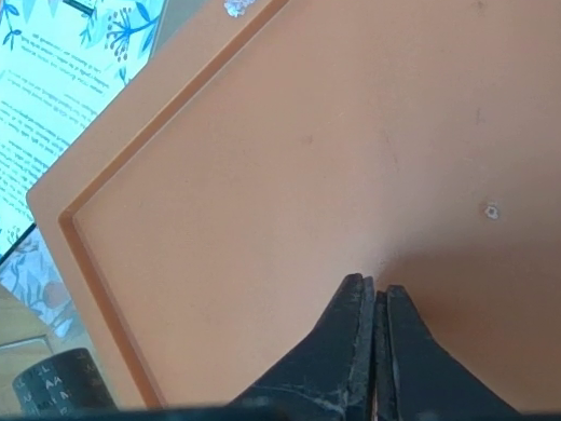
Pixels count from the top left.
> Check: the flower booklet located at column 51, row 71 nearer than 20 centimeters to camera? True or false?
false
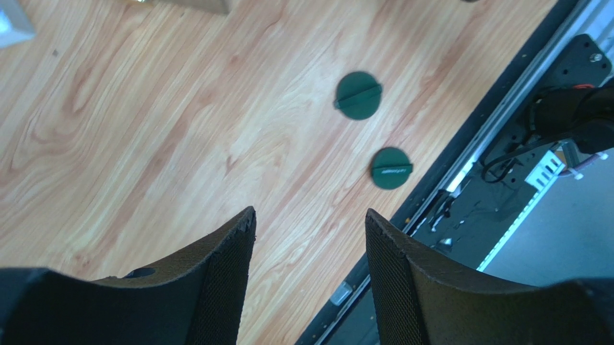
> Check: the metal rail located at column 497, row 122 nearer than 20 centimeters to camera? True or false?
false
